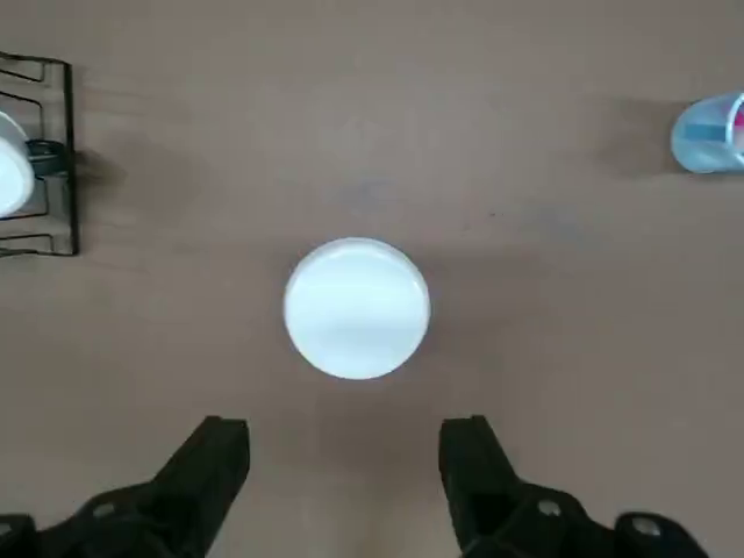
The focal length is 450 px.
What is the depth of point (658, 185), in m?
0.533
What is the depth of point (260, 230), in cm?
55.2
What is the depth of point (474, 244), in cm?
55.1
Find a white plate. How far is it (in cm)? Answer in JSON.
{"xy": [357, 308], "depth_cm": 53.8}
